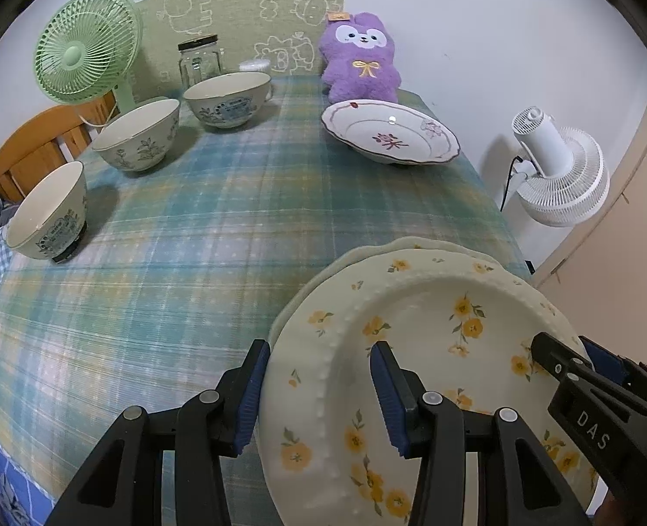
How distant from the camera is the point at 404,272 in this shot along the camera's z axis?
0.140 metres

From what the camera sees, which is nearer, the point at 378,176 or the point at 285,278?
the point at 285,278

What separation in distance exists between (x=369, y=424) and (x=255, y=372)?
5.9 cm

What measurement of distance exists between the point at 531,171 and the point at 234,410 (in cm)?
68.4

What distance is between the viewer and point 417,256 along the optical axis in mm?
149

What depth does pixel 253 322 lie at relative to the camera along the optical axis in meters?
0.174

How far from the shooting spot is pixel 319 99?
0.407 m

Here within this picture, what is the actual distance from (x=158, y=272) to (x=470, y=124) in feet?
2.354

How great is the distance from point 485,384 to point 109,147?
393 mm

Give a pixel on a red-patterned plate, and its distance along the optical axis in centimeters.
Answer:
(391, 132), 33.1 centimeters

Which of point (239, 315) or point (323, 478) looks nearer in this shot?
point (323, 478)

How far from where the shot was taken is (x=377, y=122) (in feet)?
1.118

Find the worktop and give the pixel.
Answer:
(212,243)

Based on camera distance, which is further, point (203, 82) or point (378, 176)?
point (203, 82)

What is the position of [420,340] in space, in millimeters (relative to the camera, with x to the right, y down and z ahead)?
(55, 43, 138)

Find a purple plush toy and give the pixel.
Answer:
[360, 58]

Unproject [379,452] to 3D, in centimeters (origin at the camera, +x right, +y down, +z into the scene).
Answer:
(2.6, 8.5, 9.6)

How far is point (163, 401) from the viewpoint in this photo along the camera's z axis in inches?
5.35

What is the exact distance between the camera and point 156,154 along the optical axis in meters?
0.253

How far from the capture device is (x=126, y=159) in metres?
0.226

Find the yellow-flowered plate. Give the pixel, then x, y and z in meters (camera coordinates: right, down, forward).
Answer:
(425, 334), at (0.058, 0.040, 0.139)
